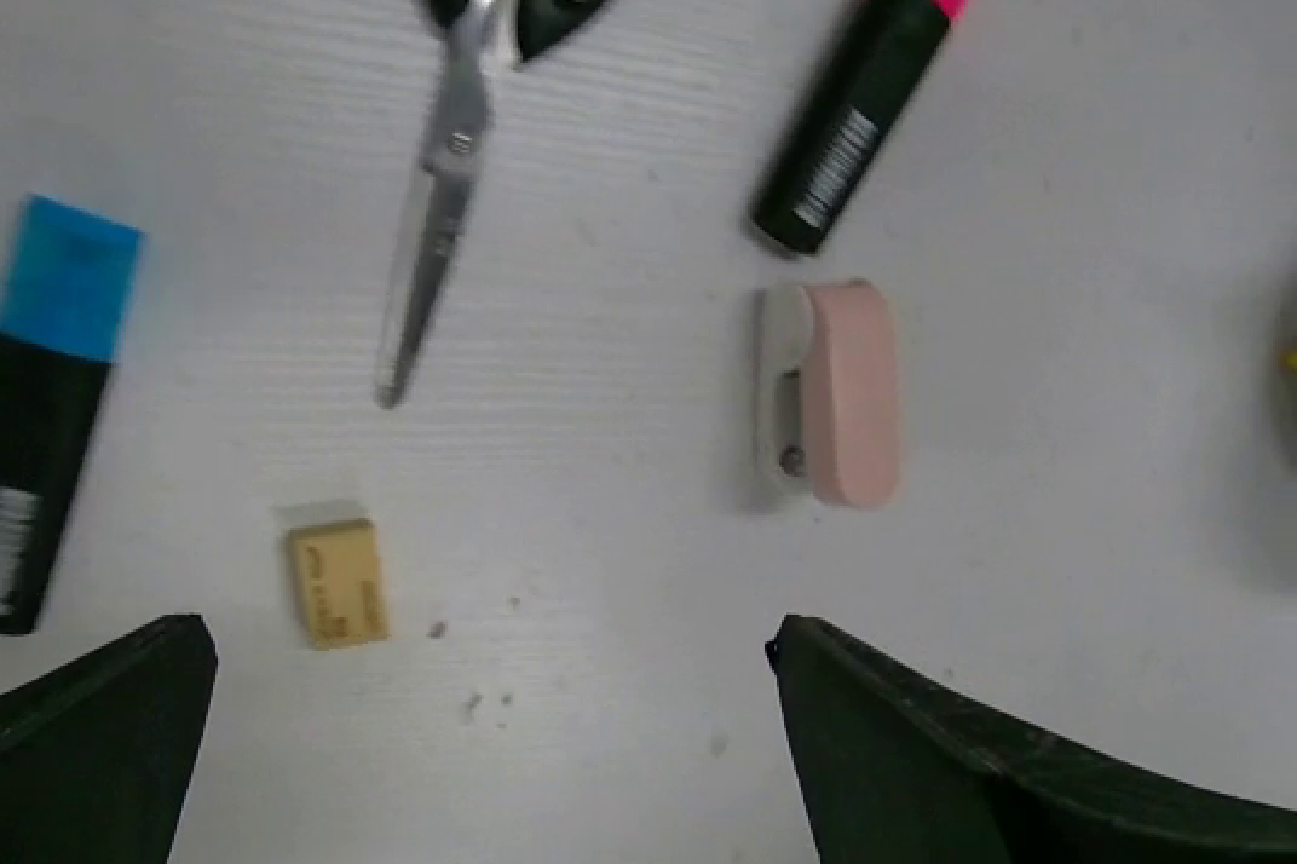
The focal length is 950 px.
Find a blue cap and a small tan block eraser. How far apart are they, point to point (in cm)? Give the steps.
Blue cap: pixel (68, 281), depth ≈ 21.4 cm
Small tan block eraser: pixel (337, 579), depth ≈ 25.5 cm
Difference across the image ≈ 8.8 cm
Depth difference = 25.5 − 21.4 = 4.1 cm
Total distance = √(difference across the image² + depth difference²) = √(8.8² + 4.1²) = 9.7 cm
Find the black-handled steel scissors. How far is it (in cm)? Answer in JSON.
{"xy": [439, 204], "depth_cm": 24.7}
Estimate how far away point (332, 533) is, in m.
0.254
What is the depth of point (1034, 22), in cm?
28.7
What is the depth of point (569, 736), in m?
0.302
